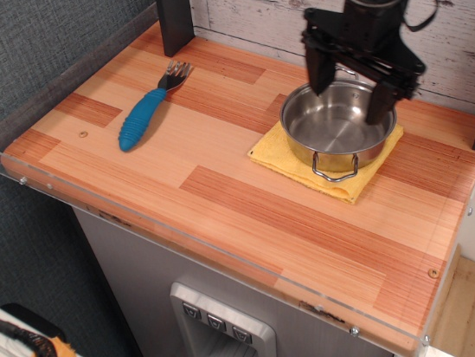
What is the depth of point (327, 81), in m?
0.442
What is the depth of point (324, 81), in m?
0.438
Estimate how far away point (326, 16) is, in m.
0.396
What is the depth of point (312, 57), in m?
0.407
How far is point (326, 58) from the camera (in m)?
0.415
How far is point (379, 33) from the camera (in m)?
0.363
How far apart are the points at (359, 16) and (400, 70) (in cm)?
5.1
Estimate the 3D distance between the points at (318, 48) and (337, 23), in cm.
2.3
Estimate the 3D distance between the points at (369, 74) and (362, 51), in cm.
2.6
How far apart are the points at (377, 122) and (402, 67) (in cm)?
5.9
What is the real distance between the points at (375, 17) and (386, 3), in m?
0.015
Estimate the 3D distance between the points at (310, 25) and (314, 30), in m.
0.006
